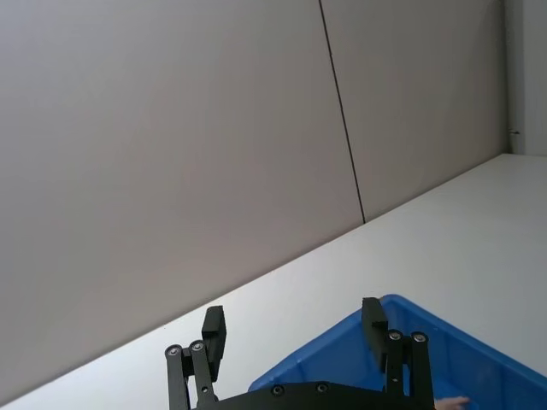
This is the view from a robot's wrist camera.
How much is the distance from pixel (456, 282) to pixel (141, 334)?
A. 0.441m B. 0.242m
A
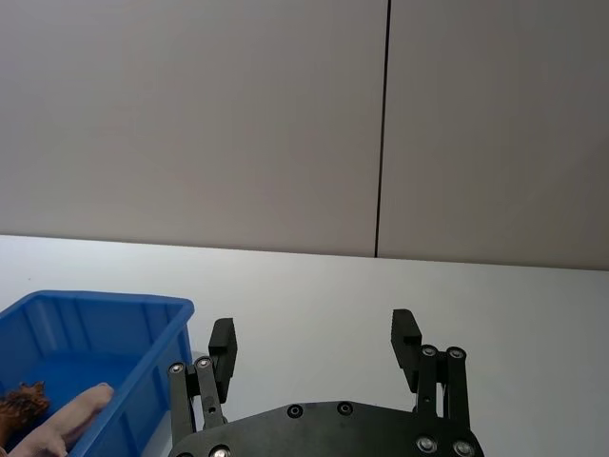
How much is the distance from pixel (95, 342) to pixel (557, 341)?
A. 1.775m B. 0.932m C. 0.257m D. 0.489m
D
